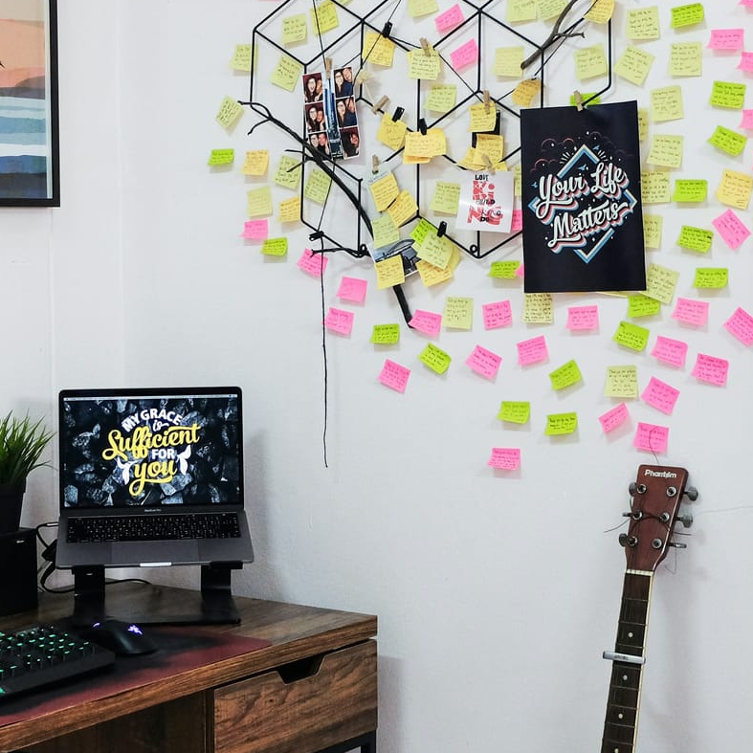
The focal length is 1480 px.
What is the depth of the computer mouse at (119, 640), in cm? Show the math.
Edge pixels: (84, 631), (156, 650)
Physical size ≈ 12.1 cm
Apparent size = √((156 − 84)² + (650 − 631)²) = 74 px
Distance = focal length × physical size / apparent size = 1480 × 12.1 / 74 = 242.0 cm
